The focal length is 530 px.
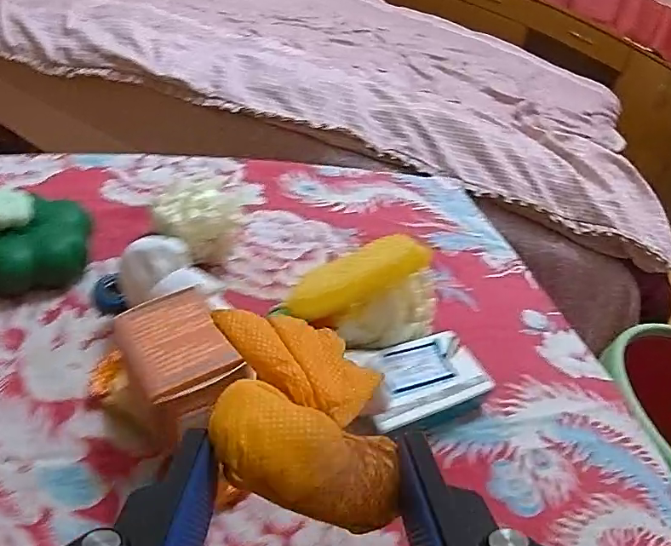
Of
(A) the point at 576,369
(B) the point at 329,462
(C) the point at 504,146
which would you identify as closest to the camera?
(B) the point at 329,462

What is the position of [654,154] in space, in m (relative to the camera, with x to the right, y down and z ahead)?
(1.759, -0.678, 2.458)

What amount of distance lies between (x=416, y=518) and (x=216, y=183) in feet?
1.289

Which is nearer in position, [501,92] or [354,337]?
[354,337]

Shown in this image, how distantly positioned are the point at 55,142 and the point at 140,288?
107.9cm

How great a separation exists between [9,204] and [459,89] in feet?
3.535

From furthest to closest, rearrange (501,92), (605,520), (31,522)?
1. (501,92)
2. (605,520)
3. (31,522)

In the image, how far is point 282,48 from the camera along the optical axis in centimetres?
104.5

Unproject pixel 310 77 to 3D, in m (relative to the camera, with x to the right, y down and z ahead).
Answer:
(-0.044, -0.365, 0.932)

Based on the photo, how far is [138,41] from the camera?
99.2 cm

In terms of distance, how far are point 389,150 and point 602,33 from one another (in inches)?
98.49

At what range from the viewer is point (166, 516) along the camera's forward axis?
78 mm

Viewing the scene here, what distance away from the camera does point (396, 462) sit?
0.111 m

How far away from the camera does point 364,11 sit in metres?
1.813

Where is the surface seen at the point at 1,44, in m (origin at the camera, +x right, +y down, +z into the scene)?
(-0.841, -0.604, 1.050)

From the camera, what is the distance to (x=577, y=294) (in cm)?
77.6

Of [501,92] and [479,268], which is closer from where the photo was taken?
[479,268]

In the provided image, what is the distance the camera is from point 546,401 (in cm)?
32.9

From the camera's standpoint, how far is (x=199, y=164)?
461mm

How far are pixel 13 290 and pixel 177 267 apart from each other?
111 mm

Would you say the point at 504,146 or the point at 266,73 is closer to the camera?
the point at 504,146

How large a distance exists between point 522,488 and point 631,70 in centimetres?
298.5

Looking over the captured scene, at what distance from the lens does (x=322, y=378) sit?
130mm
